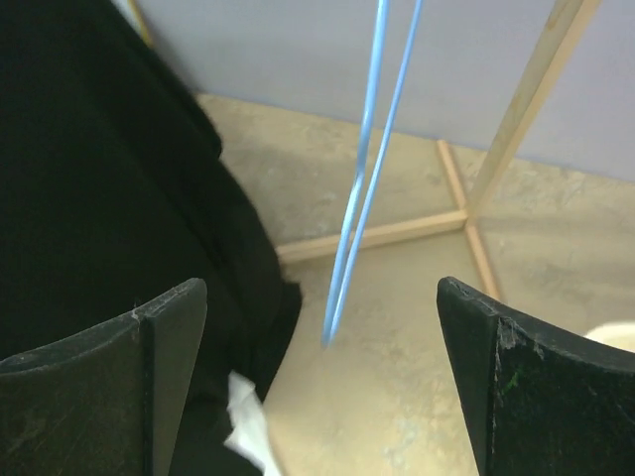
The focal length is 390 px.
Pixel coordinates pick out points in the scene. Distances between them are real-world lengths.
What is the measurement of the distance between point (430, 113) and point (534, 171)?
0.179 meters

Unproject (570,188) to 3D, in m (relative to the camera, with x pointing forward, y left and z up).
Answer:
(0.562, -0.358, 0.079)

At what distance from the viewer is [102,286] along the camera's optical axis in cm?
31.8

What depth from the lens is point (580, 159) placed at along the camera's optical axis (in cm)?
55.1

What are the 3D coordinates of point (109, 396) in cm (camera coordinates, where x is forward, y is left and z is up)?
(8.2, 4.6, -3.3)

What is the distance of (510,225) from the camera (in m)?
0.554

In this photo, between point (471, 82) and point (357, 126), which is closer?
point (471, 82)

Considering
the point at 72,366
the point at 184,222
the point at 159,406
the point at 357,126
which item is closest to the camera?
the point at 72,366

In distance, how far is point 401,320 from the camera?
52.6 cm

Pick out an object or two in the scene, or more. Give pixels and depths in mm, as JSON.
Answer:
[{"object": "black t-shirt", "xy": [99, 198], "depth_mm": 297}]

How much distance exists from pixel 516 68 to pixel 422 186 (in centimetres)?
19.9

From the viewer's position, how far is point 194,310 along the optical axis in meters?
0.135

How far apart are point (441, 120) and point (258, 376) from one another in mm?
451

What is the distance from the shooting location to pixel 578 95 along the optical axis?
0.464 meters

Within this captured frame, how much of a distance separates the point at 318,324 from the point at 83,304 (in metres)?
0.304

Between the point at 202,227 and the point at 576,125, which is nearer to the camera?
the point at 202,227

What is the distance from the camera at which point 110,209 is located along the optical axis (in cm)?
30.9

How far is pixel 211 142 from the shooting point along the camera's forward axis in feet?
1.370
